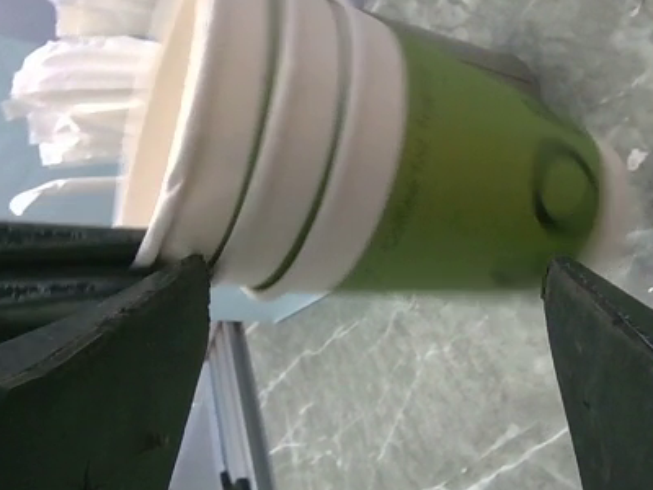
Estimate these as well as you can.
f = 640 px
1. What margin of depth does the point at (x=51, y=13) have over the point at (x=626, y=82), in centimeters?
23.9
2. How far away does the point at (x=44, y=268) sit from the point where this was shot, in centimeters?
14.2
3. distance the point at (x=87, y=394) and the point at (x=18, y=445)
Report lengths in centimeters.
1.5
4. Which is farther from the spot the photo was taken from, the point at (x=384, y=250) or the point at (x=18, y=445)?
point at (x=384, y=250)
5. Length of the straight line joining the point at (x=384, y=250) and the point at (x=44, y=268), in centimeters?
7.5
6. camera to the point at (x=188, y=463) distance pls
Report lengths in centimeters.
82.7
